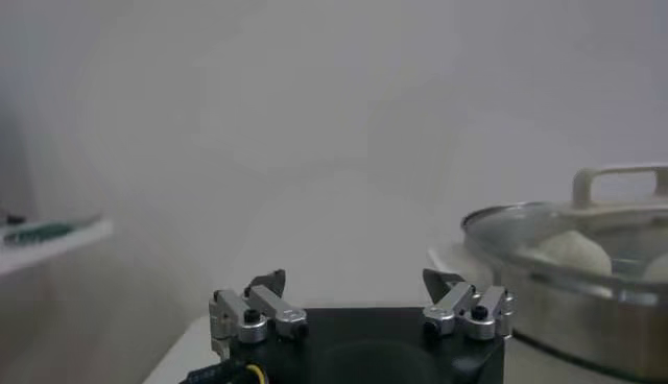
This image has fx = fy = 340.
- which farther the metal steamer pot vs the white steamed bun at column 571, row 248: white steamed bun
